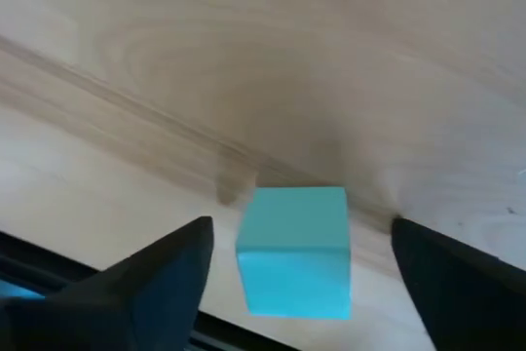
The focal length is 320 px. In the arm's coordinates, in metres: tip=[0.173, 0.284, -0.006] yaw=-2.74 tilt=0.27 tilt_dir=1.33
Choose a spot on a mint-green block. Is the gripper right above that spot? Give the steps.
Mint-green block: pixel (293, 251)
Spot straight below the gripper: (308, 226)
Offset right in the picture ≈ -0.003 m
Offset up in the picture ≈ 0.014 m, after correcting for the viewing angle (in raw pixels, the point is below the landing spot)
Picture right, in the arm's axes = (cos(yaw), sin(yaw)) = (cos(-2.74), sin(-2.74)) = (-0.920, -0.391)
Picture up, in the arm's axes = (-sin(yaw), cos(yaw)) = (0.391, -0.920)
Move = offset right · picture right + offset up · picture up = -0.003 · (-0.920, -0.391) + 0.014 · (0.391, -0.920) = (0.008, -0.012) m
Goal = tip + move = (0.173, 0.284) + (0.008, -0.012) = (0.181, 0.272) m
Distance to move = √(0.008² + (-0.012)²) = 0.014 m
Lined up (within 0.02 m)? 0.014 < 0.02, so yes
